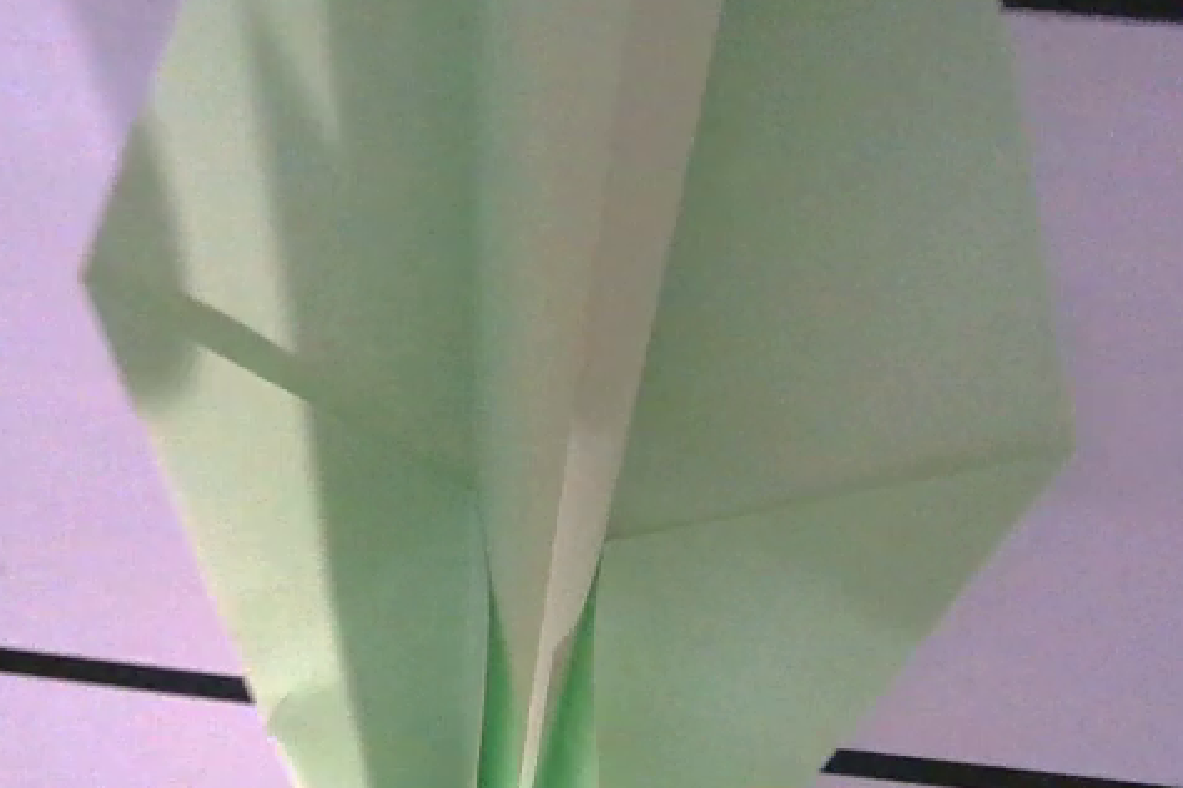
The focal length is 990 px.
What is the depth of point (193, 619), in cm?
13.9
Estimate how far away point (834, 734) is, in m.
0.13
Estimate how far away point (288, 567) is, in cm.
13.0
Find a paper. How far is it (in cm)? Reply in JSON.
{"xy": [570, 290], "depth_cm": 11.6}
